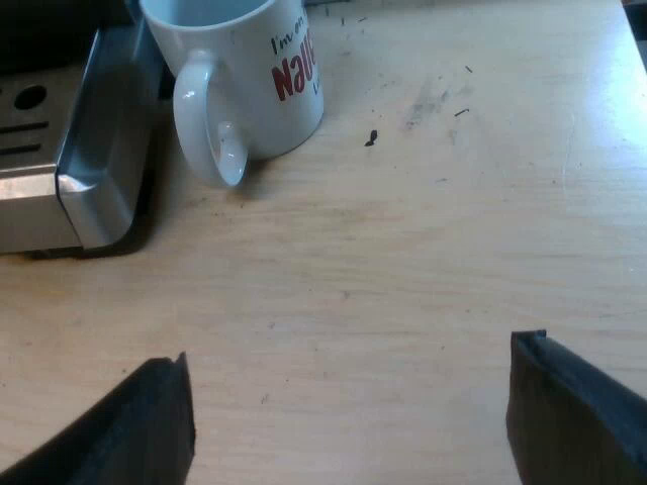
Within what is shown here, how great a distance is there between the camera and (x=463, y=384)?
27.9 cm

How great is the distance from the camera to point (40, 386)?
0.312 m

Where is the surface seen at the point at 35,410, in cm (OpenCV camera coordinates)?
(-14.5, 7.7, 30.5)

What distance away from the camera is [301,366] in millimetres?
296

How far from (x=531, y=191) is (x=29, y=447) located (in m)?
0.281

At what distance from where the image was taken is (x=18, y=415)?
30.5 cm

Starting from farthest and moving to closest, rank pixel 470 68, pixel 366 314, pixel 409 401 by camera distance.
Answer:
pixel 470 68 → pixel 366 314 → pixel 409 401

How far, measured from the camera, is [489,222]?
32.3cm

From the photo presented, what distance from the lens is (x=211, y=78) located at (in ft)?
0.969

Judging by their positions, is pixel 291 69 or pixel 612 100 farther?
pixel 612 100

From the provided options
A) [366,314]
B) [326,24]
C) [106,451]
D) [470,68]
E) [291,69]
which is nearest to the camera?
[106,451]

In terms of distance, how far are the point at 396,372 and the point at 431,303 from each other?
0.039 meters

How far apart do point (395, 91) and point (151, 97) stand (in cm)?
14.8

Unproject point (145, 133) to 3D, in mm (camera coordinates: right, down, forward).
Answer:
(-109, -70, 360)

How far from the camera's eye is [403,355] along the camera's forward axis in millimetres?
291

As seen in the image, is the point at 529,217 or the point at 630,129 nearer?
the point at 529,217

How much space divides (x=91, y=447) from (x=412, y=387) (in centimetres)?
21.8

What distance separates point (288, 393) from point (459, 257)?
0.109 meters

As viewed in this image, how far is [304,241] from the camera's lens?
0.335 meters

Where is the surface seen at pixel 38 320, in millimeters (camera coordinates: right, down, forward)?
(-157, 36, 334)

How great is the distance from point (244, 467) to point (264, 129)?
0.591ft

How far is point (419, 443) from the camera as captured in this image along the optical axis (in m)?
0.268

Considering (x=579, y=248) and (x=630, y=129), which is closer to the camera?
(x=579, y=248)
